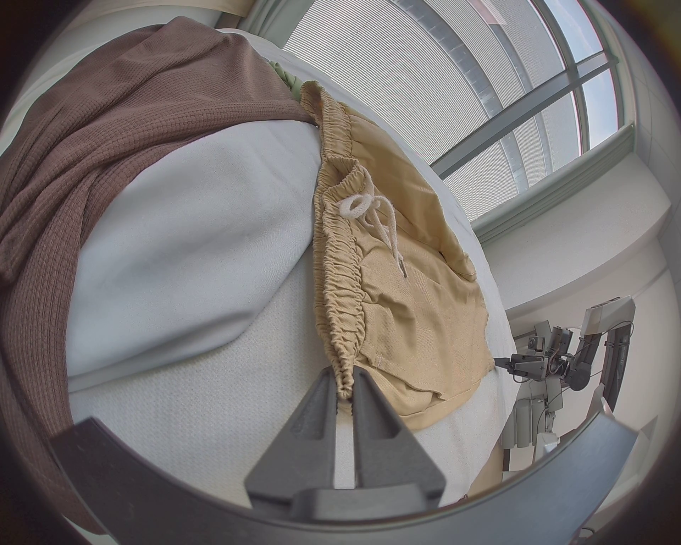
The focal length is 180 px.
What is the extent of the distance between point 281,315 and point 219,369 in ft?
0.152

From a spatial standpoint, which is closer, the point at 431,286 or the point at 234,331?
the point at 234,331

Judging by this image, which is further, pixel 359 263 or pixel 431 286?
pixel 431 286

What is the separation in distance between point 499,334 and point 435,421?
21.85 inches

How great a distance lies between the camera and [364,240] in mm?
146

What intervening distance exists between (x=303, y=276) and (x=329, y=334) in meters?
0.050

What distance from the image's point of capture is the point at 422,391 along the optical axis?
132mm

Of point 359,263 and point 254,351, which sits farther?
point 359,263

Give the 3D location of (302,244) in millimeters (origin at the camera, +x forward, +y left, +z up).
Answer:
(126, 26, 20)

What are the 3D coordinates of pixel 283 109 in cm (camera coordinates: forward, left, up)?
(12.4, 5.0, 14.4)

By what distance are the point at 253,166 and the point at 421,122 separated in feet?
4.788

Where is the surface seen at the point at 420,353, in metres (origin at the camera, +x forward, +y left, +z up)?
(0.161, -0.078, -0.079)

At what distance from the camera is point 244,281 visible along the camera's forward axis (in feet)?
0.281

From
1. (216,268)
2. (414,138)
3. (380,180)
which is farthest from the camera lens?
(414,138)

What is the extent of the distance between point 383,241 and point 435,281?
0.134m

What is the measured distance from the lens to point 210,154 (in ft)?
0.225

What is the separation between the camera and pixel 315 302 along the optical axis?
10.4cm

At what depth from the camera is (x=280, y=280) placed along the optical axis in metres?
0.108

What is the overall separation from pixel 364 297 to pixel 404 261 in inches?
4.46

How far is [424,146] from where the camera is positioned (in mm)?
1145

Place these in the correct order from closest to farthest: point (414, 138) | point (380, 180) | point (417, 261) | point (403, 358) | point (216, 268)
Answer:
point (216, 268) → point (403, 358) → point (380, 180) → point (417, 261) → point (414, 138)

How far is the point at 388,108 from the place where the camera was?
91.6 cm

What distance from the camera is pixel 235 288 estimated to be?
0.263 ft
